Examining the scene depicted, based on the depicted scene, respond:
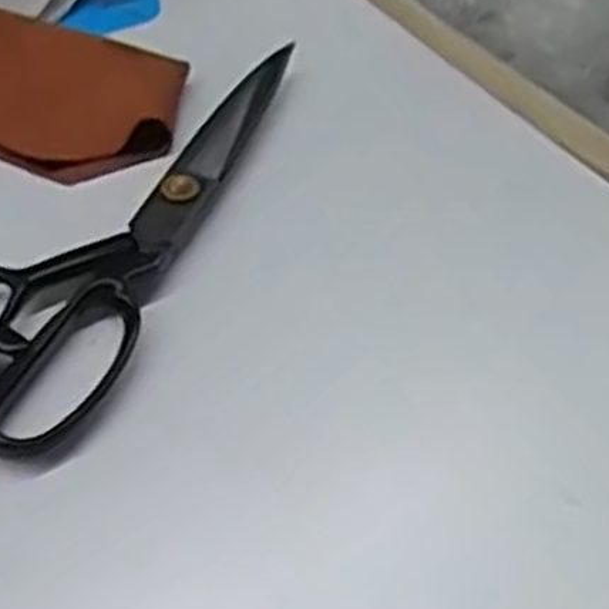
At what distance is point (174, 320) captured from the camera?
0.520 meters

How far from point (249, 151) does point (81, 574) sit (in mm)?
247

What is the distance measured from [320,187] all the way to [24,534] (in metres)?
0.238

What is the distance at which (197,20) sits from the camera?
579 millimetres

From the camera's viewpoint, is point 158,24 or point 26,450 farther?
point 158,24

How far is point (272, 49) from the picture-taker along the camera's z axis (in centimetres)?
55.2

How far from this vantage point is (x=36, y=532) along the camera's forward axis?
1.820 ft

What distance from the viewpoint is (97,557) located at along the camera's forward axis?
57.4 centimetres

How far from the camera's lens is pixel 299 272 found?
0.558 meters

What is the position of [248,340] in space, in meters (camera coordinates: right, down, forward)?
(-0.029, 0.019, 0.554)

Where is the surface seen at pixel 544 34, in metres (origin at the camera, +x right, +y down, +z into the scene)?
(0.134, -0.152, 0.647)

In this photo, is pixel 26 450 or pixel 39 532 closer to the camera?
pixel 26 450

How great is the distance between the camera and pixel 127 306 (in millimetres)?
420

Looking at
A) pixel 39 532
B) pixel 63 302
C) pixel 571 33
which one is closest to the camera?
pixel 63 302

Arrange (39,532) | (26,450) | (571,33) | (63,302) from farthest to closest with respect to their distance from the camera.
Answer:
1. (571,33)
2. (39,532)
3. (63,302)
4. (26,450)

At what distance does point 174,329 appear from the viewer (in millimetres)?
523

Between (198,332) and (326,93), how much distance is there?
0.447 ft

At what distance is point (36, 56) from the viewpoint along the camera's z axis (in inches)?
20.39

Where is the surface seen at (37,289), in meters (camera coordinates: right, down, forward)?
(-0.106, -0.006, 0.421)

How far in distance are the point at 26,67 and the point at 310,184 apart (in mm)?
151

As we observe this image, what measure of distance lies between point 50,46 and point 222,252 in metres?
0.130

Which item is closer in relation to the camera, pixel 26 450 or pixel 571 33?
pixel 26 450

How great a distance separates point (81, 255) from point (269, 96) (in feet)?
0.484
